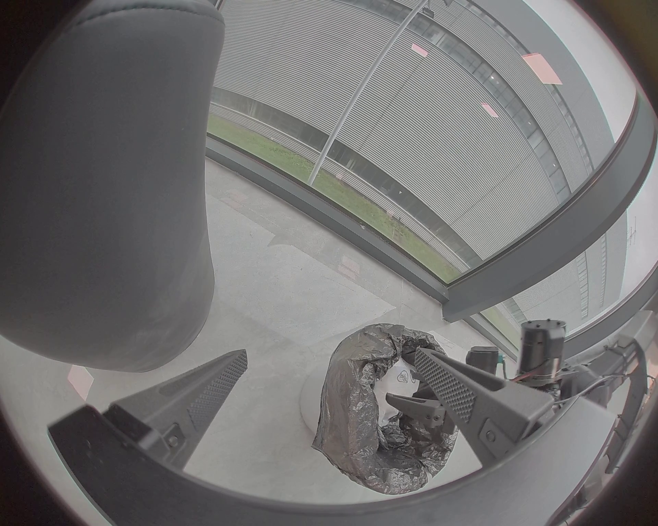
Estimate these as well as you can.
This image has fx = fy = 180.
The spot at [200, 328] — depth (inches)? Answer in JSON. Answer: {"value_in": 11.3}
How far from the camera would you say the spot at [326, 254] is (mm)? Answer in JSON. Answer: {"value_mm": 562}
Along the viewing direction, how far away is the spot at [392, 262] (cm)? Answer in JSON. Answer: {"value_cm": 65.0}
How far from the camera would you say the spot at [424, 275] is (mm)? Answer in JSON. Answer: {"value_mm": 691}
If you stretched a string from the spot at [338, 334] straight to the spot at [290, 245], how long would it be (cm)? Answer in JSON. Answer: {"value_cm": 28.4}
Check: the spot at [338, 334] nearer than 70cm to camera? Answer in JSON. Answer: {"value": true}
